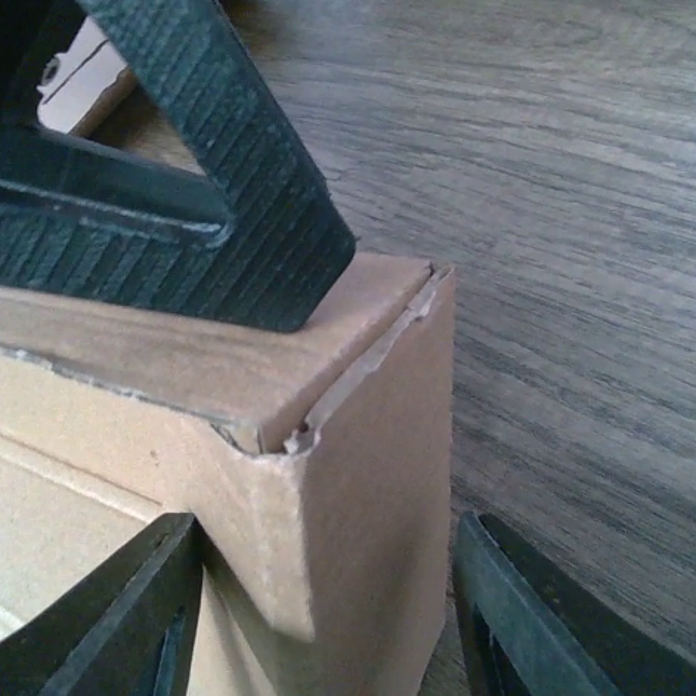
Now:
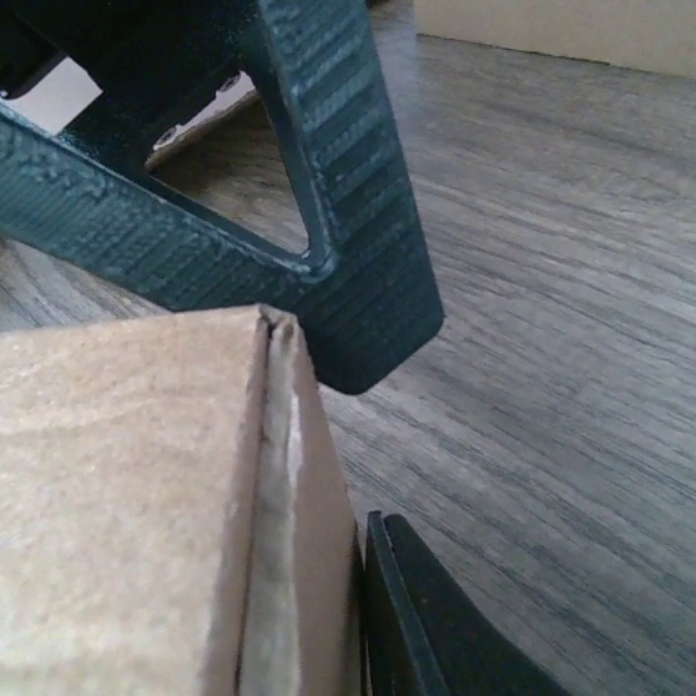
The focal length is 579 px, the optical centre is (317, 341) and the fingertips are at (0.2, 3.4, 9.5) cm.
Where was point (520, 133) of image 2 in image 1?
[451, 0]
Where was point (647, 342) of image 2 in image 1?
[560, 187]
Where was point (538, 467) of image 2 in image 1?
[459, 318]
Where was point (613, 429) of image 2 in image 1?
[524, 273]
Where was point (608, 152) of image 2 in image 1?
[534, 2]
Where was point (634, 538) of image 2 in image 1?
[536, 363]
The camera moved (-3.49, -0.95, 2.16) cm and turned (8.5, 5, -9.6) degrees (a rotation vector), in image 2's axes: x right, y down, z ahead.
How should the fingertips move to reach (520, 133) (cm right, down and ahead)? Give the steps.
Same point in image 1: (451, 0)
Lens distortion: small
Without the rotation = (451, 0) rotated by (-8.5, -5, 9.6) degrees = (435, 132)
Disparity in x = 435 - 520 = -85 px
Pixels from centre = 435 - 317 = 118 px
Depth = (focal length * move right - pixels from centre * move ahead) / disparity = (579 * (-3.49) - 118 * 2.16) / (-85) = (-2020.71 - 254.88) / (-85) = -2275.59 / (-85) = 26.8 cm
Right of the camera = (x - centre x) * depth / focal length = (520 - 317) * 26.8 / 579 = 9.4 cm
Down from the camera = (y - centre y) * depth / focal length = (133 - 341) * 26.8 / 579 = -9.6 cm
From the fingertips = (right, down, depth) - fingertips = (9.4, -9.6, 26.8) - (0.2, 3.4, 9.5) = (9.2, -13.0, 17.3) cm
Would the fingertips close on that exact spot? no
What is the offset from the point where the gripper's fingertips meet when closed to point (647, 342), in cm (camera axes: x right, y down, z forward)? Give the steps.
Same point in image 1: (560, 187)
Lens distortion: small
Without the rotation = (560, 187) rotated by (-8.5, -5, 9.6) degrees = (512, 315)
Disparity in x = 512 - 647 = -135 px
Pixels from centre = 512 - 317 = 195 px
Depth = (focal length * move right - pixels from centre * move ahead) / disparity = (579 * (-3.49) - 195 * 2.16) / (-135) = (-2020.71 - 421.2) / (-135) = -2441.91 / (-135) = 18.1 cm
Right of the camera = (x - centre x) * depth / focal length = (647 - 317) * 18.1 / 579 = 10.3 cm
Down from the camera = (y - centre y) * depth / focal length = (342 - 341) * 18.1 / 579 = 0.0 cm
From the fingertips = (right, down, depth) - fingertips = (10.3, 0.0, 18.1) - (0.2, 3.4, 9.5) = (10.1, -3.4, 8.6) cm
Would the fingertips close on that exact spot? no
